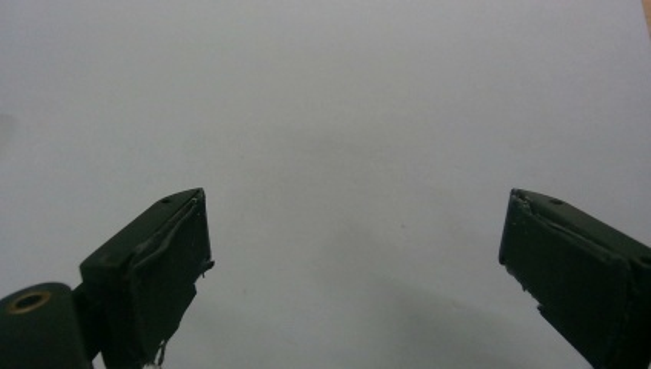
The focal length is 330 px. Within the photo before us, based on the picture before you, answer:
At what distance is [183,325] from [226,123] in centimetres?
11.2

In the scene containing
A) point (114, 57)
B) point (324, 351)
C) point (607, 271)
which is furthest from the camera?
point (114, 57)

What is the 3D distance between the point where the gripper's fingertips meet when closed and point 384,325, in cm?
5.7

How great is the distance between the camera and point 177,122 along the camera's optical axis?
7.92 inches

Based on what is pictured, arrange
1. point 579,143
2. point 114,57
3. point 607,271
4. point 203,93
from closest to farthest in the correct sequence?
1. point 607,271
2. point 579,143
3. point 203,93
4. point 114,57

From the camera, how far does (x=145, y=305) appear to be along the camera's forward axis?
0.064 m

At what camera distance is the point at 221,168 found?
0.594 feet

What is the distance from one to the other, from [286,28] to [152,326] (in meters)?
0.236

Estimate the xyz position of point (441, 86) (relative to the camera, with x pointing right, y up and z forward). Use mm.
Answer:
(74, 62, 209)

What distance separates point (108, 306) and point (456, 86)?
21.0cm

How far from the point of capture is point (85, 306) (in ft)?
0.198

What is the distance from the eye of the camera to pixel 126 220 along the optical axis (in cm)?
16.6

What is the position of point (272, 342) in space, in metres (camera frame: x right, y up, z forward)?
(-0.021, -0.063, 0.135)

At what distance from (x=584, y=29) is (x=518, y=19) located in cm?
4.4

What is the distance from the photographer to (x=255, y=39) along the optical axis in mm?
245

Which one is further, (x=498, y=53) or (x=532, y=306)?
(x=498, y=53)

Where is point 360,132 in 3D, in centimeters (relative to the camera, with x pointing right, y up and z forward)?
(2.1, 3.0, 19.1)

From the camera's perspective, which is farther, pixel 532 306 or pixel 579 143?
pixel 579 143

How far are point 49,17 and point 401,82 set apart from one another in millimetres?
297

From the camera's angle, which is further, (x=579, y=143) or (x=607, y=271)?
(x=579, y=143)

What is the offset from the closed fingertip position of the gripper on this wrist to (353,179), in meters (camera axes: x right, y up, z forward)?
(0.007, 0.012, 0.062)

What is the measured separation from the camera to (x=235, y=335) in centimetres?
13.6

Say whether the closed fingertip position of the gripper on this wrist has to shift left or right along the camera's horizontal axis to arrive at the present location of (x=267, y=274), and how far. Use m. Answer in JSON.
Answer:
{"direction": "left", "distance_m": 0.034}

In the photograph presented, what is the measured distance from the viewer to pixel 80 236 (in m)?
0.162

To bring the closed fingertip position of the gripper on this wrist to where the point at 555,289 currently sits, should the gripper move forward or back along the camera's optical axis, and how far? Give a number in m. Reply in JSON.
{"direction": "back", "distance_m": 0.036}

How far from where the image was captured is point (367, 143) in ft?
0.611
